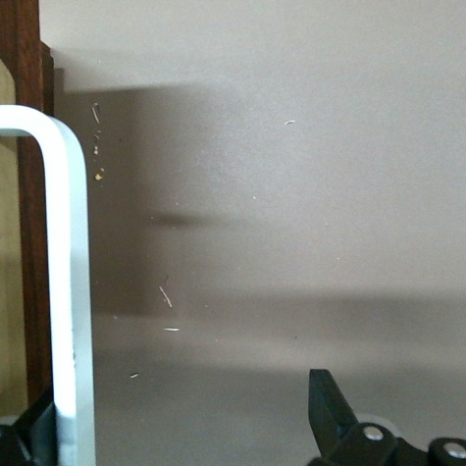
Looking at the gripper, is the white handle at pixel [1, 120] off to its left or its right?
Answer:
For the white handle at pixel [1, 120], it's left.
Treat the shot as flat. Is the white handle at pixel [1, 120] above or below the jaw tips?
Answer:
In the shot, the white handle at pixel [1, 120] is above the jaw tips.
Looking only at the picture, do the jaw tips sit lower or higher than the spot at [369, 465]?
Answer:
The jaw tips are higher in the picture.
